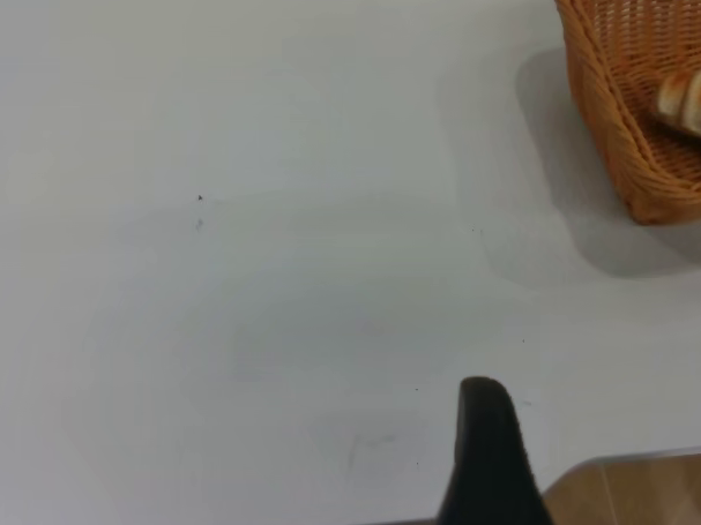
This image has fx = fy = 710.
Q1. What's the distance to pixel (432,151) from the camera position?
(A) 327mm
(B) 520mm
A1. B

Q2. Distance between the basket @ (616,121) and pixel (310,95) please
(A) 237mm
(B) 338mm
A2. A

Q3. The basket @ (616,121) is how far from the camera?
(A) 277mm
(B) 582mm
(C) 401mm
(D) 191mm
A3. C

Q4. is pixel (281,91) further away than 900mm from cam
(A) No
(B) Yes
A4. A

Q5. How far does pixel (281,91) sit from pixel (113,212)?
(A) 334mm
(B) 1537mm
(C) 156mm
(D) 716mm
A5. C

